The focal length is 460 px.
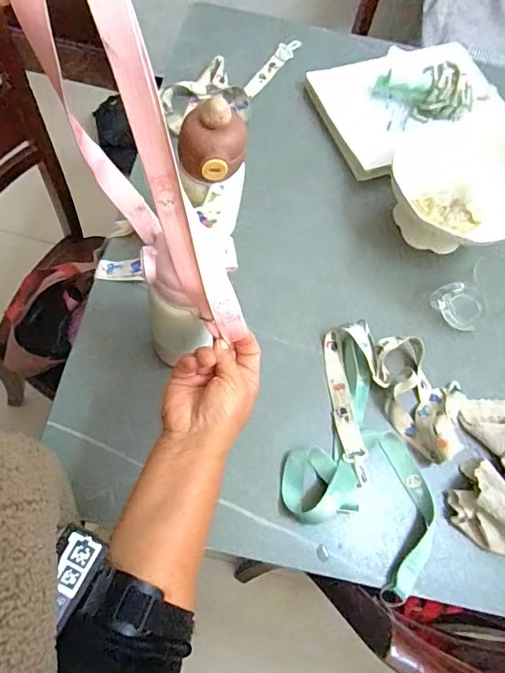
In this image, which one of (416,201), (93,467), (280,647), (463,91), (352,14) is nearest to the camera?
(93,467)

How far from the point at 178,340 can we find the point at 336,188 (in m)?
0.40

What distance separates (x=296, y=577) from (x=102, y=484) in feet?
2.82

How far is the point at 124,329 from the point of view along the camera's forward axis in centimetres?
59.2

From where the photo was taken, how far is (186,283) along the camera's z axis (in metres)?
0.40

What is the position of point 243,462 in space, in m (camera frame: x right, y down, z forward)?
(-0.013, 0.152, 0.545)

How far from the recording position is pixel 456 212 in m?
0.63

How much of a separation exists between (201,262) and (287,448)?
0.881 feet

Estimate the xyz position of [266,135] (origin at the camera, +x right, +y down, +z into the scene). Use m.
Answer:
(0.016, -0.316, 0.751)

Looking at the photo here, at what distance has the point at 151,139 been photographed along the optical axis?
346 mm

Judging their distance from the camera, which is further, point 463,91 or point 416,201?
point 463,91

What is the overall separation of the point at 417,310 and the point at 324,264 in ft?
0.46

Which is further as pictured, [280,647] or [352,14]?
[352,14]

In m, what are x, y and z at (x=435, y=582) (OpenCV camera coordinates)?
(0.196, 0.271, 0.519)

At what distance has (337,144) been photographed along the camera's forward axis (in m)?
0.76

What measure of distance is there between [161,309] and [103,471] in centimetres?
20.6

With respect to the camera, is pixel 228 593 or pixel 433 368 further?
pixel 228 593

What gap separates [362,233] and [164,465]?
0.49 metres

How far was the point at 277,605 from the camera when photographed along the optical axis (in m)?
1.16

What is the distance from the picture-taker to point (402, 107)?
0.78 meters

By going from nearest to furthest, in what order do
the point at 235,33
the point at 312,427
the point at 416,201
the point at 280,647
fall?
the point at 312,427, the point at 416,201, the point at 235,33, the point at 280,647

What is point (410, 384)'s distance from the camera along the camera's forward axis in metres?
0.58

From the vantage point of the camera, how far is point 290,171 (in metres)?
0.73
